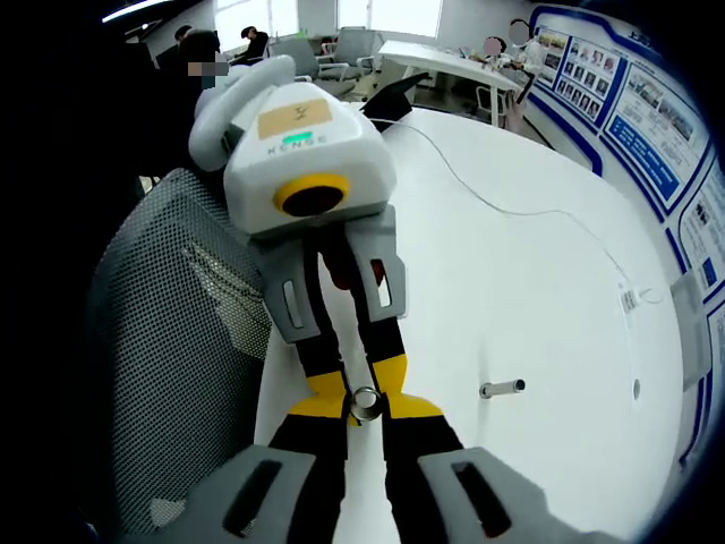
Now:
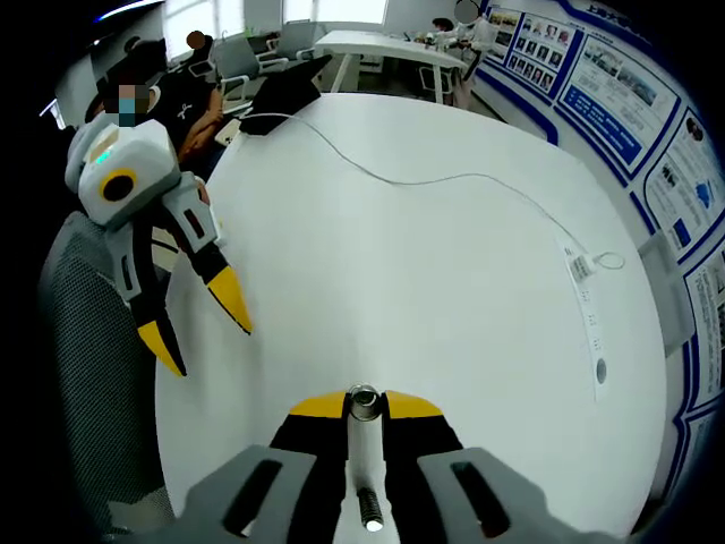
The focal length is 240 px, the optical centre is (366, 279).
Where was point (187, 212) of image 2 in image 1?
moved
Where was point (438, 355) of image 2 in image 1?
[542, 362]
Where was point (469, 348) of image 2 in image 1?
[560, 358]
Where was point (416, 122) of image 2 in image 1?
[505, 153]
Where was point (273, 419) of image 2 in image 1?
hidden
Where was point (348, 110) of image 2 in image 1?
[445, 130]
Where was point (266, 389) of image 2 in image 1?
[412, 389]
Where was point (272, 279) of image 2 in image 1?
[416, 285]
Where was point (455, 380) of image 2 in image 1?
[551, 383]
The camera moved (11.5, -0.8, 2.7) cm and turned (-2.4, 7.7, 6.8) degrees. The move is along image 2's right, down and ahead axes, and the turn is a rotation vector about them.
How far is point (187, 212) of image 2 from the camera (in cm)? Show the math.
Match in image 1: it moved, so can't triangulate
Estimated depth: about 13.1 cm
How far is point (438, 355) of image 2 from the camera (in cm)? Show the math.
Match in image 1: (542, 362)
Lens distortion: too large to triangulate
Estimated depth: about 21.4 cm
